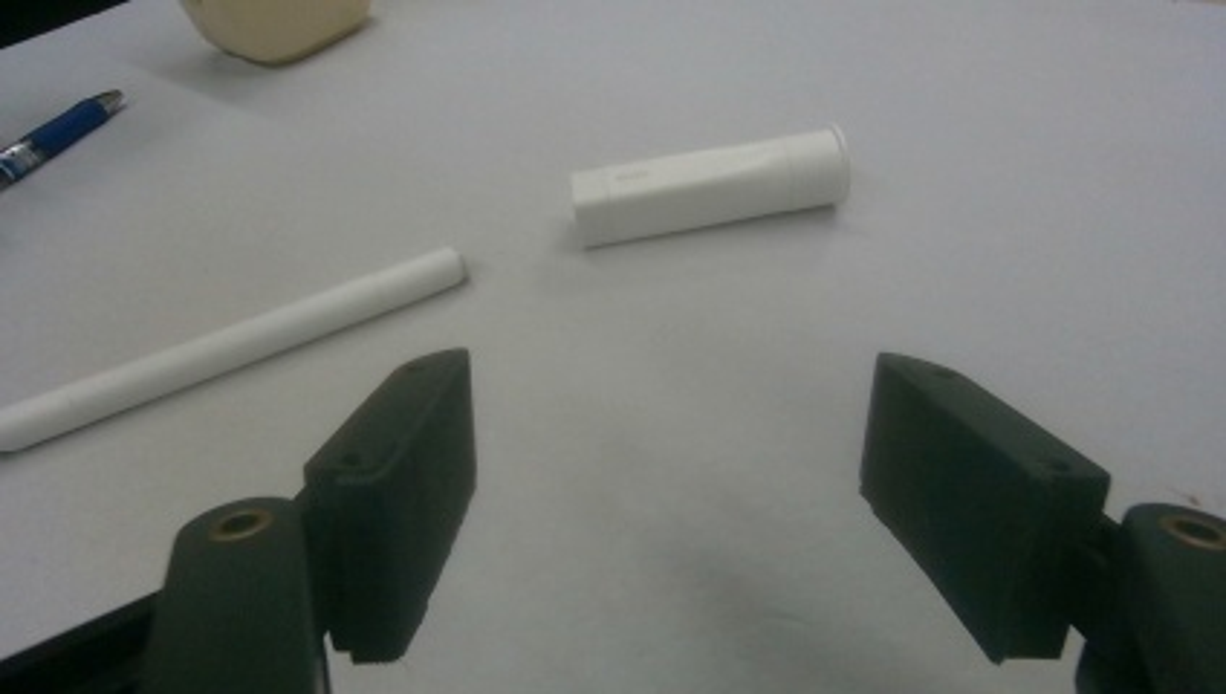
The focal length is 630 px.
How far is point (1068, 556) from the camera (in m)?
0.066
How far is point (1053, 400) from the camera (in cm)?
15.7
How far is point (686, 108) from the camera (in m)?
0.269
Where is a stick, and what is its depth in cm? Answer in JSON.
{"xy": [232, 348], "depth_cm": 19.4}
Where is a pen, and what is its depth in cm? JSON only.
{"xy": [56, 134], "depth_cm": 30.3}
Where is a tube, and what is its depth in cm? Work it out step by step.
Location: (709, 186)
Endpoints: (575, 211), (848, 163)
Apparent size = √((848 − 575)² + (211 − 163)²) = 277 px
True size ≈ 8.8 cm
Depth = focal length × true size / apparent size = 630 × 8.8 / 277 = 20.0 cm
